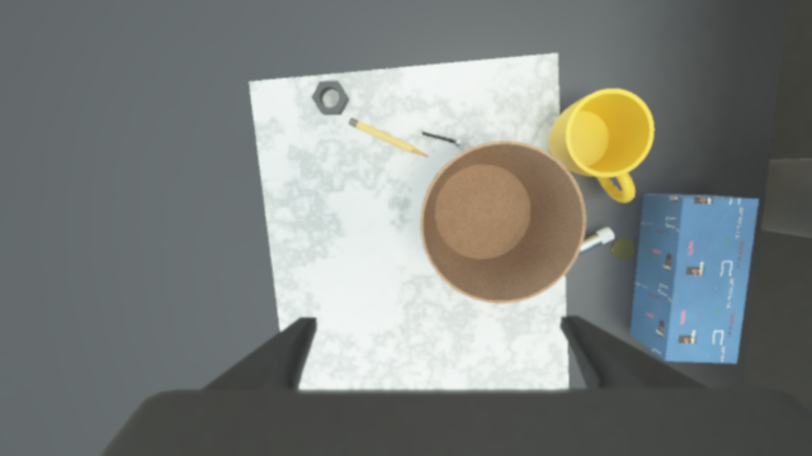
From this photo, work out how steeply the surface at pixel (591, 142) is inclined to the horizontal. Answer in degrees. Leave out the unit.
0
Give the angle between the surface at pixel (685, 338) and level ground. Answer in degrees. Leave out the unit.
0
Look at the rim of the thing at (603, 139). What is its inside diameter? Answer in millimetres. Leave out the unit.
69
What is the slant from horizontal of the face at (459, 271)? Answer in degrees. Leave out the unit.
82
